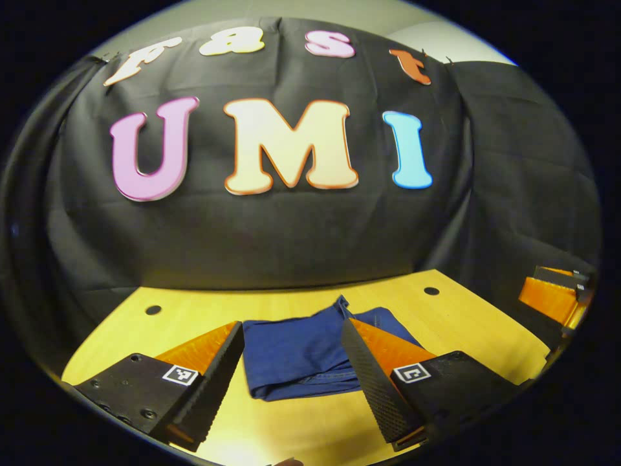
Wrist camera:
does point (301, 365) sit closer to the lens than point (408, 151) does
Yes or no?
Yes.
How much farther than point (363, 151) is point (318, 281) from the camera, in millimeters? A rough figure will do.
About 92 mm.
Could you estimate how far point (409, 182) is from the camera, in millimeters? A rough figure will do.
About 572 mm.
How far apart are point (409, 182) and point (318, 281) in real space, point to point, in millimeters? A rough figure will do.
About 446 mm.
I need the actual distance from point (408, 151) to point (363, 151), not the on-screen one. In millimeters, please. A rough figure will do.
About 163 mm.
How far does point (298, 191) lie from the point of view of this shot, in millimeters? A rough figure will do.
About 501 mm.
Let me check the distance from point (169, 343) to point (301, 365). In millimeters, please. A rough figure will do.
About 316 mm.
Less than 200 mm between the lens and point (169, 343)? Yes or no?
No.
